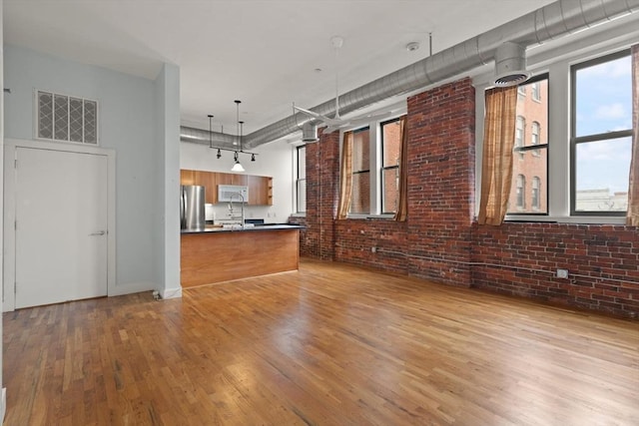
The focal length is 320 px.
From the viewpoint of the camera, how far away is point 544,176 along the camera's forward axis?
4.62 meters

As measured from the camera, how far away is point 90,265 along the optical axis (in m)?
4.64

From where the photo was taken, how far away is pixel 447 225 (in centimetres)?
543

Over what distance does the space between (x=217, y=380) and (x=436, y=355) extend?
183 centimetres

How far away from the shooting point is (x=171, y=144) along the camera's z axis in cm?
471

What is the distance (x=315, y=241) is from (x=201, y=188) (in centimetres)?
321

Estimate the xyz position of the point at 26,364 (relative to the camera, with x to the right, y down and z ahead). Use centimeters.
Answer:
(-243, 126, 265)

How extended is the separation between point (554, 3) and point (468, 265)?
357 centimetres

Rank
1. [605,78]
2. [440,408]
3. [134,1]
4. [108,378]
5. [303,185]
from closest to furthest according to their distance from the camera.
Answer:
[440,408], [108,378], [134,1], [605,78], [303,185]

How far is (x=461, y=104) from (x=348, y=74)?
189cm

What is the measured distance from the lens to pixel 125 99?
194 inches

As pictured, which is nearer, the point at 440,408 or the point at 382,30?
the point at 440,408

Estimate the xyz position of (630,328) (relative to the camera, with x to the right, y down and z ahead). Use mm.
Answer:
(3304, 1230, 3404)

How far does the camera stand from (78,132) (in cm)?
456

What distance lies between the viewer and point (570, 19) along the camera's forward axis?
118 inches

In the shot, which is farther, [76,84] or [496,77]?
[76,84]

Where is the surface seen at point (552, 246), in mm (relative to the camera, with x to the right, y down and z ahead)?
(3183, 463, 4375)

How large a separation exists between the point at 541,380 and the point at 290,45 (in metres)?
4.42

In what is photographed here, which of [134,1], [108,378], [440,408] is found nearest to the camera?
[440,408]

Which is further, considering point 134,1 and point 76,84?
point 76,84

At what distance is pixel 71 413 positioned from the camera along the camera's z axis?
2.04 metres

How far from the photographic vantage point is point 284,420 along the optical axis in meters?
1.96

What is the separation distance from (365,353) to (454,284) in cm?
307
